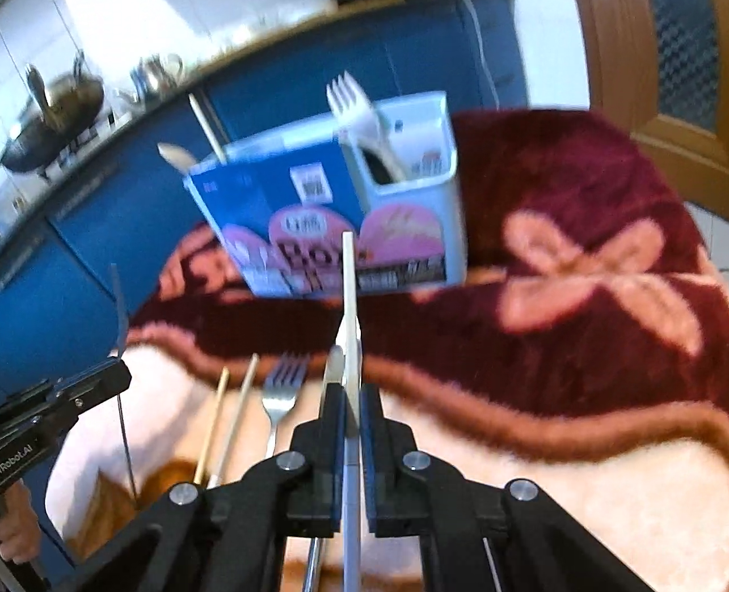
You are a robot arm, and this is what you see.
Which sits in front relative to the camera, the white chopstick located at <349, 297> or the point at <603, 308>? Closer: the white chopstick located at <349, 297>
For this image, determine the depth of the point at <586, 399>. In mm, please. Around 146mm.
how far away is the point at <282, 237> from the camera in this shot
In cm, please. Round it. About 22cm.
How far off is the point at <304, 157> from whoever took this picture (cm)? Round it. About 18cm.
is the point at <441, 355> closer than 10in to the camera Yep.
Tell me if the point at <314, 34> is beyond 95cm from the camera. Nope.
